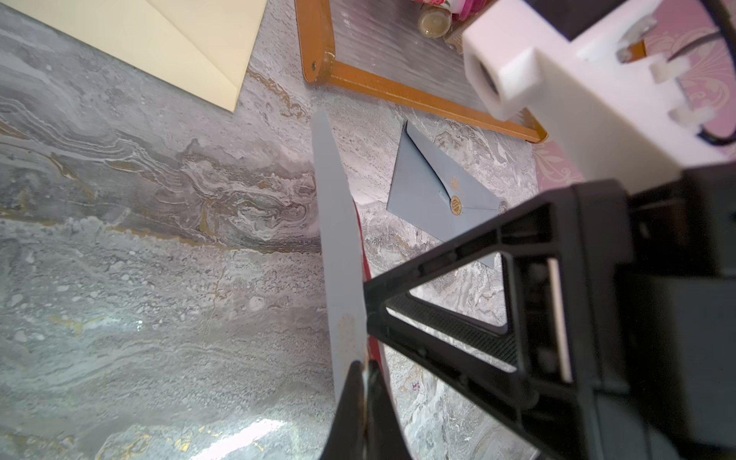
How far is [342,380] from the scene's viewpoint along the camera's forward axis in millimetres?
106

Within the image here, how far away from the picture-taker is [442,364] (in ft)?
0.288

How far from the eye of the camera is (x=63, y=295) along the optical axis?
135 millimetres

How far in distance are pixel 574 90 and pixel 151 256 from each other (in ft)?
0.720

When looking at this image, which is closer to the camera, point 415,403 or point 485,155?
point 415,403

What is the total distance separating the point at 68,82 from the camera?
5.70 inches

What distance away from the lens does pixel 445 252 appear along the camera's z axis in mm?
87

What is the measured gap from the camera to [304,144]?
0.748 ft

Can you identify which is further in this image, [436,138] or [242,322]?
[436,138]

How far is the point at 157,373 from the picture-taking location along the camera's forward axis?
15.4 centimetres

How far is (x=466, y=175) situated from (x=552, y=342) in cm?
33.4

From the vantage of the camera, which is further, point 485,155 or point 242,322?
point 485,155

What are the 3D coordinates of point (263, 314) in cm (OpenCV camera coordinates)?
(-7.5, 6.2, 19.2)

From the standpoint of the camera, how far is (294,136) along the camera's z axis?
0.733 feet

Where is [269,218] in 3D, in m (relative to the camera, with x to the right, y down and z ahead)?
(-0.075, -0.006, 0.203)

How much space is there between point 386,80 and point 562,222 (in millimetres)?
248

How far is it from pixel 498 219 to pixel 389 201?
0.681 feet
